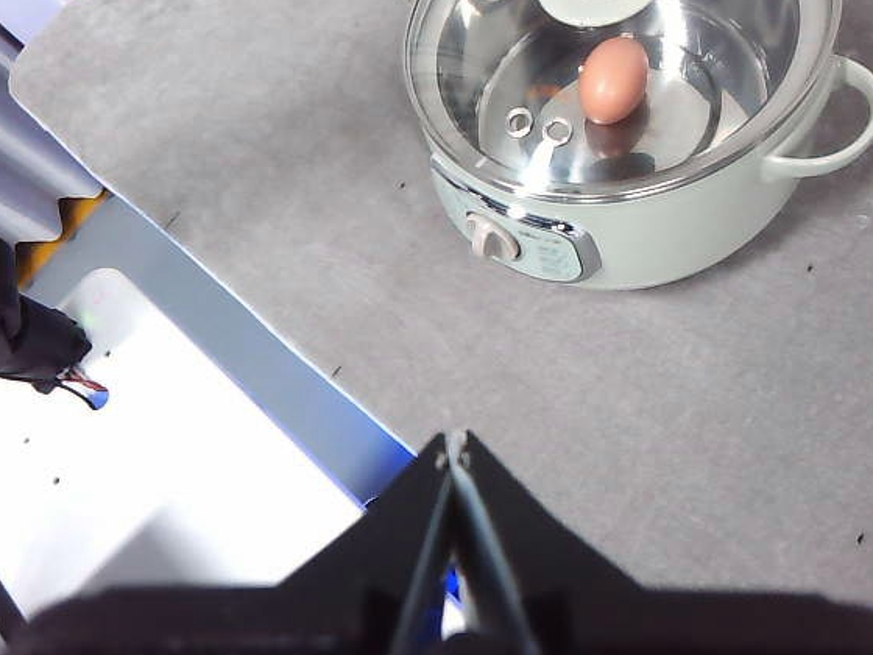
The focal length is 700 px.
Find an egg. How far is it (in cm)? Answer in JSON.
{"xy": [614, 81], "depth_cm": 44.0}
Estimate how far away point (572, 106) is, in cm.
52.2
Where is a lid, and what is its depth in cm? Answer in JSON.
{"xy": [724, 69], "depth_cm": 46.3}
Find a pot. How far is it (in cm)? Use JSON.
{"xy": [677, 239], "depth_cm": 39.6}
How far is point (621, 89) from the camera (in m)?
0.441
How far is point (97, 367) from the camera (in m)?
0.572
